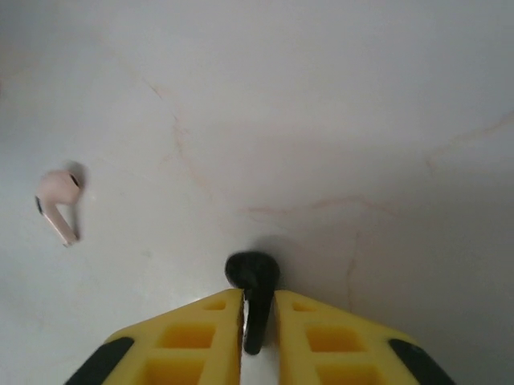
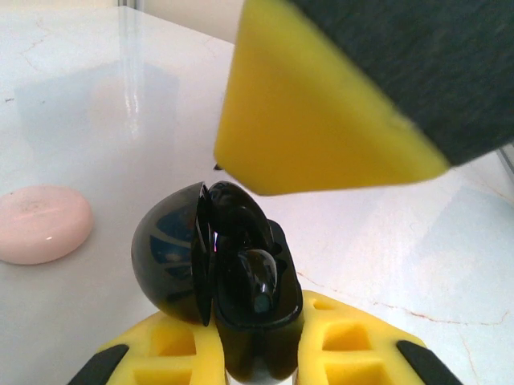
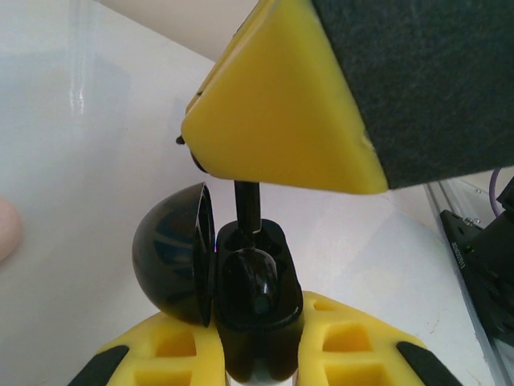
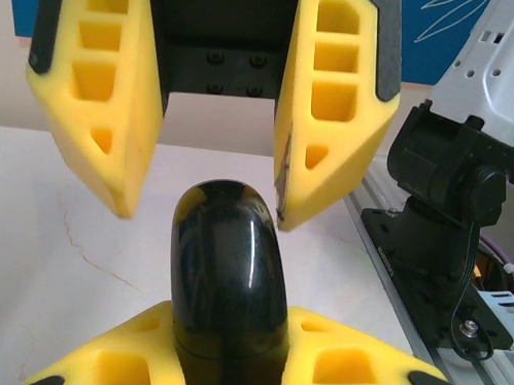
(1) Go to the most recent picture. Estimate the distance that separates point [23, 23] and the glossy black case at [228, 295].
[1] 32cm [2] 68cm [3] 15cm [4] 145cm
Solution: [2] 68cm
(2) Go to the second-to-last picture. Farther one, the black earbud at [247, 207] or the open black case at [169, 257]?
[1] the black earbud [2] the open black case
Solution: [1] the black earbud
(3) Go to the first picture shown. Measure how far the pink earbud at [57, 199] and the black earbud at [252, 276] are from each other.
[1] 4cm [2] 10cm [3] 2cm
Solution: [2] 10cm
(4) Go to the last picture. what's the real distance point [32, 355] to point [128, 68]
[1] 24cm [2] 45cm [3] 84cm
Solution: [1] 24cm
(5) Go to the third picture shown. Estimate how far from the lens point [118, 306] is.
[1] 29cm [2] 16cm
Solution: [2] 16cm
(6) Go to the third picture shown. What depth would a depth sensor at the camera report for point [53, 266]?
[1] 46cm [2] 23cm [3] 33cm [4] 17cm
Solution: [4] 17cm
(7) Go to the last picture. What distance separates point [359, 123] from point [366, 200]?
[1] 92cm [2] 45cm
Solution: [2] 45cm
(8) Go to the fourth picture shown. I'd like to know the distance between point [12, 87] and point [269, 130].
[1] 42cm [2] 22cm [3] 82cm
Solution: [1] 42cm
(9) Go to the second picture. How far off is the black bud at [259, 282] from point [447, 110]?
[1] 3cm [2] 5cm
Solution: [2] 5cm
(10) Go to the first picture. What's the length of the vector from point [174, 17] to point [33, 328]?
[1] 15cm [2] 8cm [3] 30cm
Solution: [1] 15cm
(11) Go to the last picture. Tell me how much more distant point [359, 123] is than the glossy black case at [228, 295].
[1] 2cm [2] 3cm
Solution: [2] 3cm
